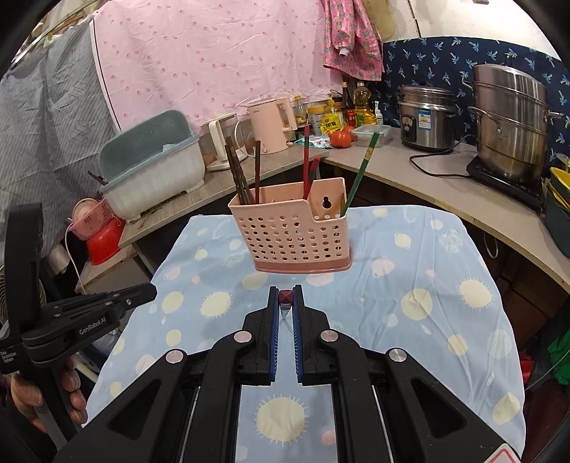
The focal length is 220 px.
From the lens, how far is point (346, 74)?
0.933 metres

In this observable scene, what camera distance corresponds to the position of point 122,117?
0.637 meters

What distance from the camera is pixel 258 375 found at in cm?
6.3

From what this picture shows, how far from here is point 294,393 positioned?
0.752 ft

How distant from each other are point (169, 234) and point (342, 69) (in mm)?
1126

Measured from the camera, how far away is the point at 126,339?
33.2 centimetres

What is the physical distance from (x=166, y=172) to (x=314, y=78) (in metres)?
0.940

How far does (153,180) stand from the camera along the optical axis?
0.624 m

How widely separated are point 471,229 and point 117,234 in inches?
44.98

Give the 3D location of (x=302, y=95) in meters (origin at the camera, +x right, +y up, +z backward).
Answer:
(0.086, 0.774, -1.009)

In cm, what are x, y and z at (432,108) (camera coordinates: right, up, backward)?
(51.6, 46.6, -55.4)

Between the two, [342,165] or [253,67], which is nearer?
[342,165]

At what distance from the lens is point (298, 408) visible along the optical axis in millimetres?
211

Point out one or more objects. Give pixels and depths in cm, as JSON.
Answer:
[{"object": "light blue spotted cloth", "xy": [445, 285], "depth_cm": 28.0}, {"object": "dark red chopstick", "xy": [285, 297], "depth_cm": 12.1}, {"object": "rice cooker", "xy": [426, 121], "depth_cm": 59.9}]

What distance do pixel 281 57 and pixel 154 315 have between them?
3.908ft

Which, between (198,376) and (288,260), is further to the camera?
(288,260)

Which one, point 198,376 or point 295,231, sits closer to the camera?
point 198,376

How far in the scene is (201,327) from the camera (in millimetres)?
342
